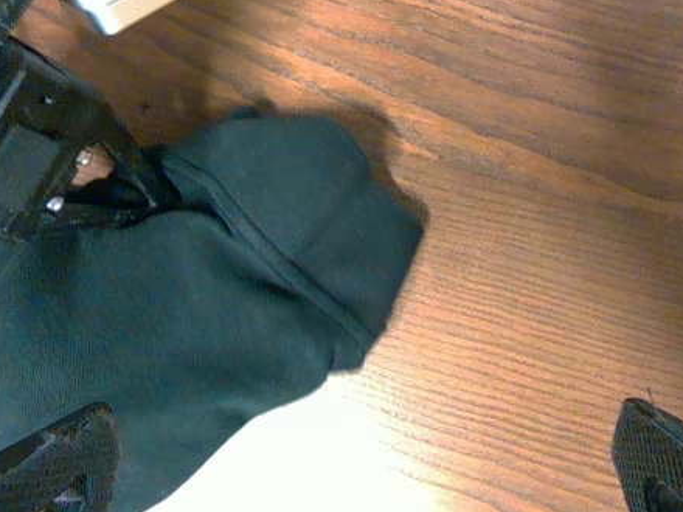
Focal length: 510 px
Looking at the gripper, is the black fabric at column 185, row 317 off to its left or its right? left
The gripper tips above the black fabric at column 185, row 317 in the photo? no
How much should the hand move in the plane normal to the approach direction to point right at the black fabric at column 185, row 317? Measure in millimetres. left: 85 mm, down: 54 mm
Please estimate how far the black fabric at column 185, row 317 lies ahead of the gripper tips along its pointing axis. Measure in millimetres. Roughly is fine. around 133 mm
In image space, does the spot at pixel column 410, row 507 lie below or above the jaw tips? below
